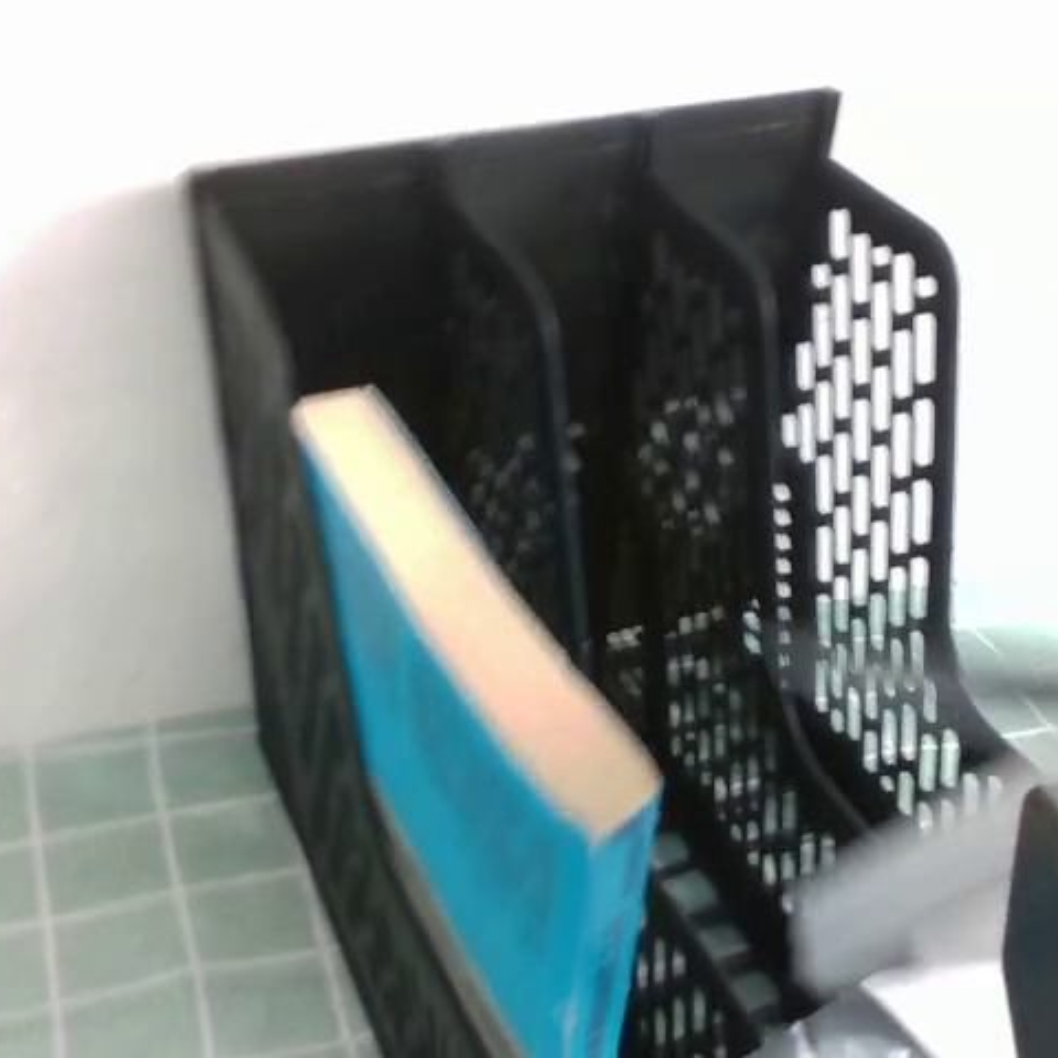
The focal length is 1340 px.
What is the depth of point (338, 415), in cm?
38.6
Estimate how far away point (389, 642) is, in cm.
35.6
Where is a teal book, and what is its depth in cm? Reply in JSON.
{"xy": [514, 783], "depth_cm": 30.4}
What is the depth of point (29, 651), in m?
0.56
